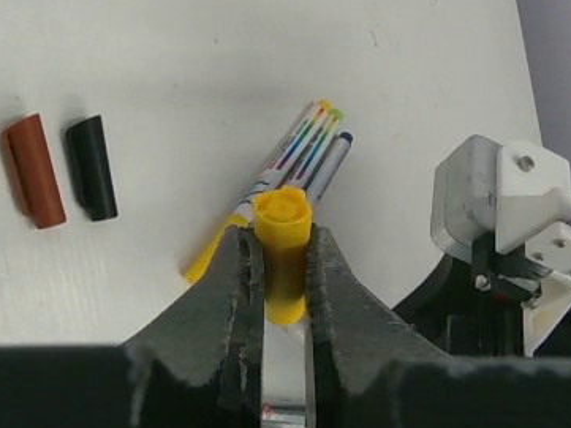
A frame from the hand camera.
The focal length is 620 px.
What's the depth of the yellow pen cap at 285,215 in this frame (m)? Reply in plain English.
Along the camera's viewing axis, the yellow pen cap at 285,215 is 0.124m out.
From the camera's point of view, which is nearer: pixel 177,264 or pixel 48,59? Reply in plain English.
In this photo, of pixel 177,264 and pixel 48,59, the one closer to the camera is pixel 48,59.
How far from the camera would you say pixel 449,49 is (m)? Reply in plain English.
The depth of pixel 449,49 is 0.504m.
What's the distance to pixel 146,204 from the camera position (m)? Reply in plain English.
Along the camera's viewing axis, pixel 146,204 is 0.270m out.
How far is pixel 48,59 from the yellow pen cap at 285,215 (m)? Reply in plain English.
Taking depth into account, pixel 48,59 and the yellow pen cap at 285,215 are 0.162m apart.
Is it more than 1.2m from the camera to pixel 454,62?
no
